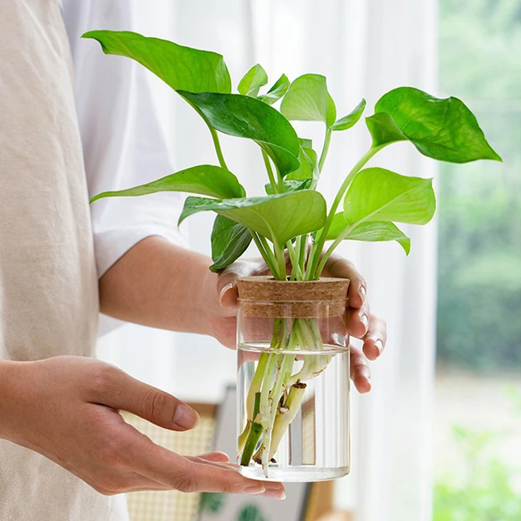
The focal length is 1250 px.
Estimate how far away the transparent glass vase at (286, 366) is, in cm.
72.2
